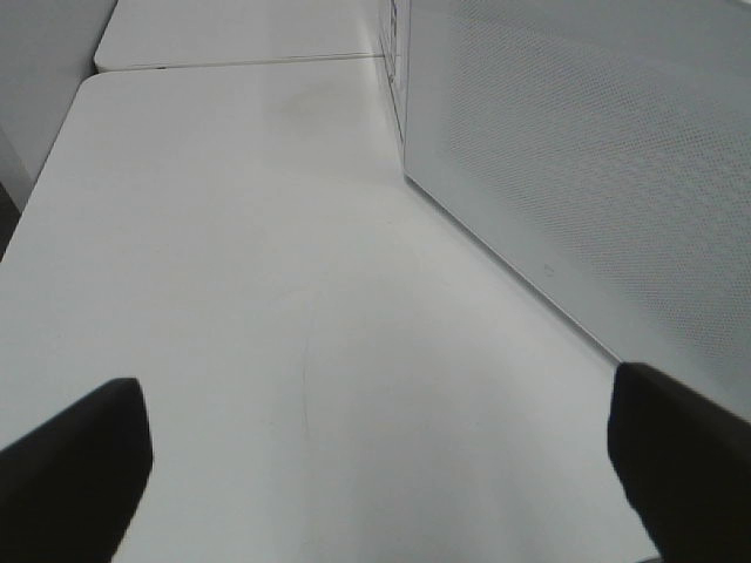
the microwave located at (577, 129) left or right of hand: right
fingertip approach distance the microwave located at (577, 129): 25.7 cm
Up/down to aim the jaws at the microwave located at (577, 129) (camera frame): up
